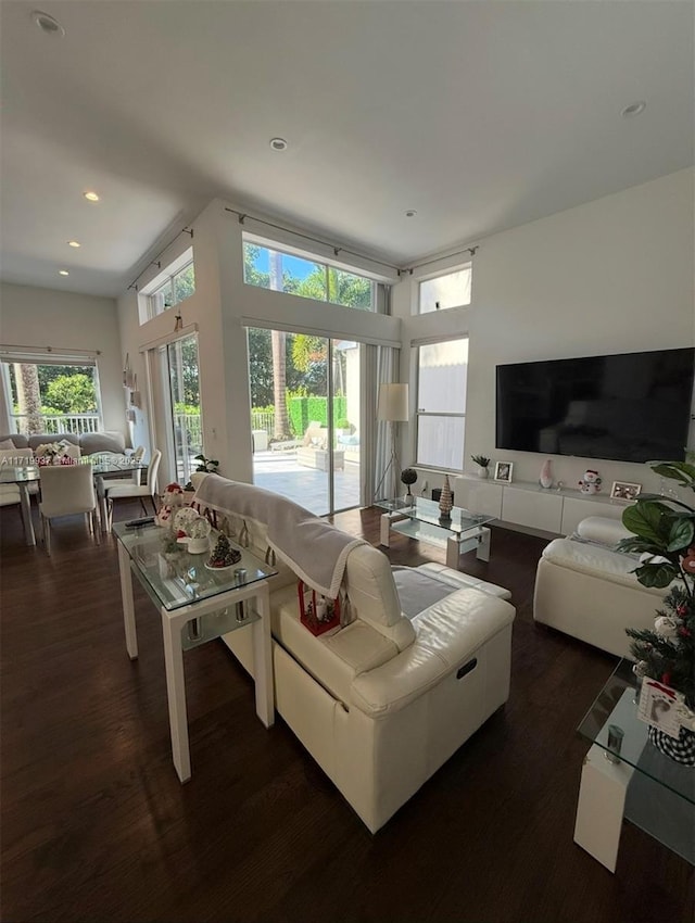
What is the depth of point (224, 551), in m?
1.675
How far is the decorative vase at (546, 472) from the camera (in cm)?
382.8
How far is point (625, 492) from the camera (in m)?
3.371
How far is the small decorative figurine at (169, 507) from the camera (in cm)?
207.6
